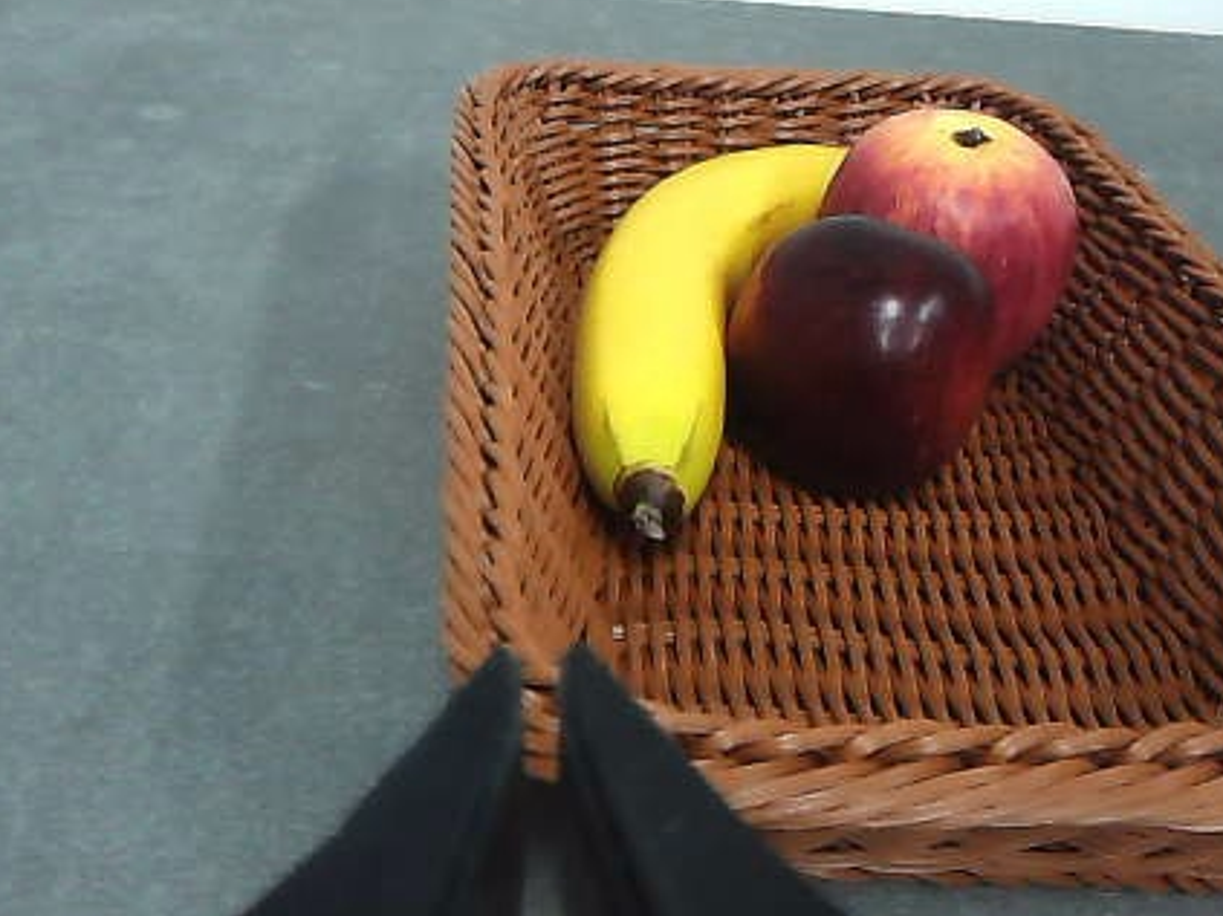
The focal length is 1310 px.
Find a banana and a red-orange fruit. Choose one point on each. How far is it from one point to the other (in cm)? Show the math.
Banana: at (672, 319), depth: about 31.9 cm
Red-orange fruit: at (967, 195), depth: about 33.8 cm
Difference across the image: about 8.4 cm
Depth difference = 33.8 - 31.9 = 1.9 cm
Distance = sqrt(difference across the image^2 + depth difference^2) = sqrt(8.4^2 + 1.9^2) = 8.6 cm
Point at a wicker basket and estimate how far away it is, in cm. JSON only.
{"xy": [1039, 764], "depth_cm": 19.6}
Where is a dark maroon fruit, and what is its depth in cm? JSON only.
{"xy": [860, 348], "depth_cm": 30.1}
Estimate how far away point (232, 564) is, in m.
0.308
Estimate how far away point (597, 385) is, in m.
0.302
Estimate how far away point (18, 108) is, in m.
0.528
